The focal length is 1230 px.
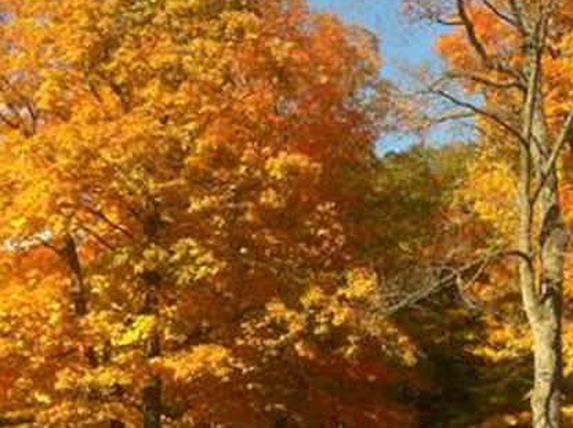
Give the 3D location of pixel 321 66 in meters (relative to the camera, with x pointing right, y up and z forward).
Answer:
(0.76, 3.29, 27.50)

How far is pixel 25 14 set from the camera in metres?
27.4

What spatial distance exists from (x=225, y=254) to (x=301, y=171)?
2.35 meters

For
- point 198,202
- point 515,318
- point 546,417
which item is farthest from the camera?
point 515,318

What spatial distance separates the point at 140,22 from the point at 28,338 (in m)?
7.36

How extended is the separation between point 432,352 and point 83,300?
13.7 meters

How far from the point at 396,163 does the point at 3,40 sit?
12422mm

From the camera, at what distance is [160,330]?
2556 cm

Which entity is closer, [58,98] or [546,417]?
[546,417]

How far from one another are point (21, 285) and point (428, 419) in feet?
57.0

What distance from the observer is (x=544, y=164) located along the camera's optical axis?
74.8 ft

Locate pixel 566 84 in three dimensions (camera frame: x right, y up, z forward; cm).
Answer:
(656, 303, 2915)

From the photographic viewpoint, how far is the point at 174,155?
25.5 meters

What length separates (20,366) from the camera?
91.7 ft

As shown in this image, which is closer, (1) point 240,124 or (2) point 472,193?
(1) point 240,124

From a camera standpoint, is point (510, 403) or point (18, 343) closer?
point (18, 343)

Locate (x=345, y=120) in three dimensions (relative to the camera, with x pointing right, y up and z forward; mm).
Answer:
(1335, 2112, 27886)

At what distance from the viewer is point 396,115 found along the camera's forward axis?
23310mm

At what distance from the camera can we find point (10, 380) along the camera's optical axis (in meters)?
29.0

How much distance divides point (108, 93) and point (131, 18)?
183cm

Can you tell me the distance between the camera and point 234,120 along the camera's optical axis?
2534cm

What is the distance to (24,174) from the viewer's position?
25.0m

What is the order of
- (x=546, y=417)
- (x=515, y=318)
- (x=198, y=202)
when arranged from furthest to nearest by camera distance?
(x=515, y=318), (x=198, y=202), (x=546, y=417)
